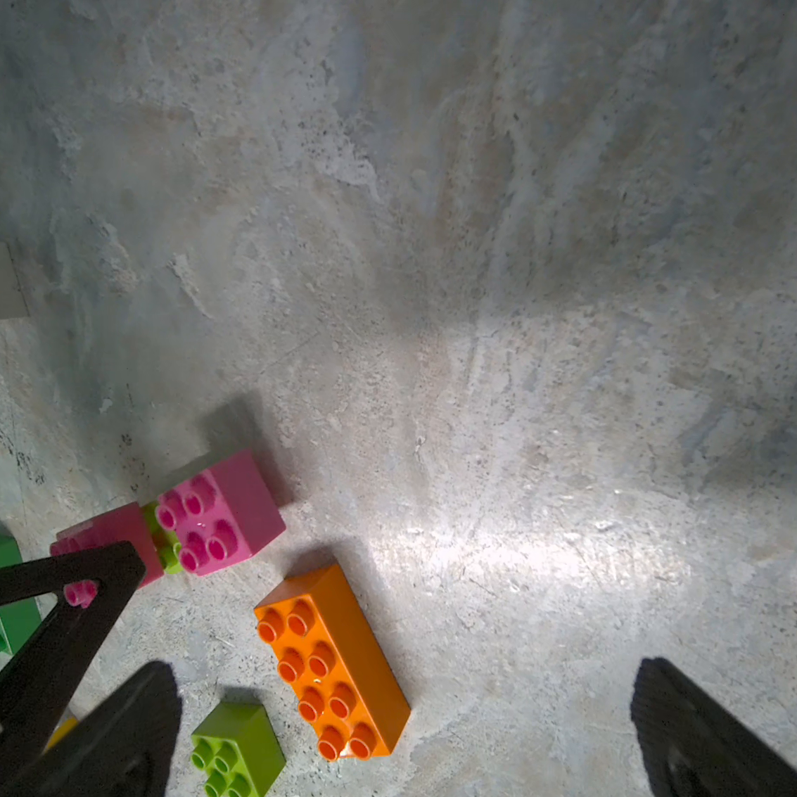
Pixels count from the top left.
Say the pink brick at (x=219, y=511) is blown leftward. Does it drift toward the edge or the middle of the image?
The edge
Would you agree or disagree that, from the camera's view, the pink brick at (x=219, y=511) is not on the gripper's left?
Disagree
